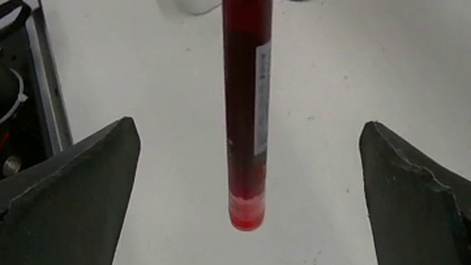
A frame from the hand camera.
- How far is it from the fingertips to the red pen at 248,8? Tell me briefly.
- The red pen at 248,8 lies roughly 64 millimeters from the fingertips.
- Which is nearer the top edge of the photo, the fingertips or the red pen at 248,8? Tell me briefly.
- The red pen at 248,8 is nearer the top of the photo than the fingertips.
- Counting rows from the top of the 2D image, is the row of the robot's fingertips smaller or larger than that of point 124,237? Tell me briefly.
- The row number is smaller for the robot's fingertips.
